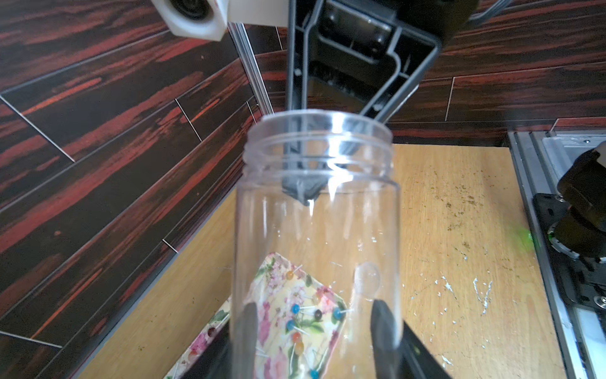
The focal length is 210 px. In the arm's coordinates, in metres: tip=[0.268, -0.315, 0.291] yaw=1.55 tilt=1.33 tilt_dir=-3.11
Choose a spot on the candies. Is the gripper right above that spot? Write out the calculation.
Candies: pixel (295, 308)
Spot straight below the gripper: (310, 312)
Error right in the image ~ 0.005 m, ignoring height (the point only appears left of the landing spot because of the viewpoint)
Error up in the image ~ -0.015 m
Image right, in the arm's axes = (cos(yaw), sin(yaw)) = (cos(1.55), sin(1.55)) = (0.021, 1.000)
Image up, in the arm's axes = (-sin(yaw), cos(yaw)) = (-1.000, 0.021)
Move = error right * image right + error up * image up = 0.005 * (0.021, 1.000) + (-0.015) * (-1.000, 0.021) = (0.015, 0.005) m
New position = tip + move = (0.268, -0.315) + (0.015, 0.005) = (0.283, -0.310) m
Distance to move = sqrt(0.015**2 + 0.005**2) = 0.016 m
Lined up (within 0.02 m)? 0.016 < 0.02, so yes
